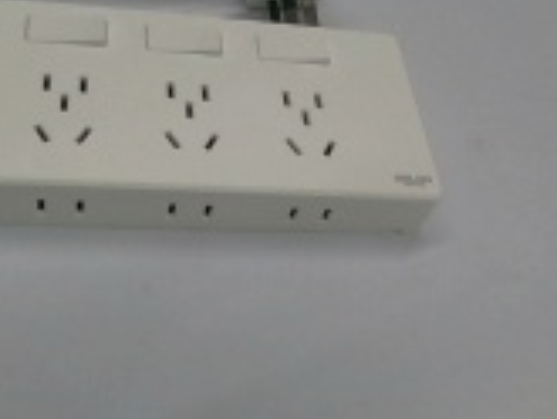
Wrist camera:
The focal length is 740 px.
Q1. Tell me the distance from the viewpoint to point [275, 86].
a. 159 millimeters b. 491 millimeters c. 280 millimeters
A1. c.

Q2. Is it point [204, 136] or point [548, 214] that's closer to the camera?
a. point [548, 214] b. point [204, 136]
A2. b.

Q3. Range to point [52, 92]?
a. 141 millimeters b. 253 millimeters
A3. b.

Q4. Estimate depth: point [99, 1].
a. 317 millimeters b. 164 millimeters
A4. a.

